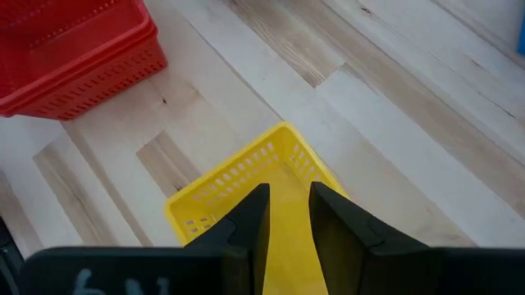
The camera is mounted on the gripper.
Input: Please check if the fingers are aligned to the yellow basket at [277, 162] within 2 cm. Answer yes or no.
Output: no
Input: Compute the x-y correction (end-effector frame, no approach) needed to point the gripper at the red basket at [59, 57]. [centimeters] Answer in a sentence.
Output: Before approaching the red basket at [59, 57], the arm must first move 24.2 cm to the left and 4.6 cm up.
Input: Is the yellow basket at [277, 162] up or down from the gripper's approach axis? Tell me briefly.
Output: It's down in the gripper's frame.
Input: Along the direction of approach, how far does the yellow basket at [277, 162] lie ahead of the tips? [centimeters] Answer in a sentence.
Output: The forward offset of the yellow basket at [277, 162] from the gripper's fingertips along the approach axis is 13.1 cm.
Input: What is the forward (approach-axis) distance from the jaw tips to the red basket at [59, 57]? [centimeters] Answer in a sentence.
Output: To be level with the red basket at [59, 57], the gripper must still advance 22.0 cm.
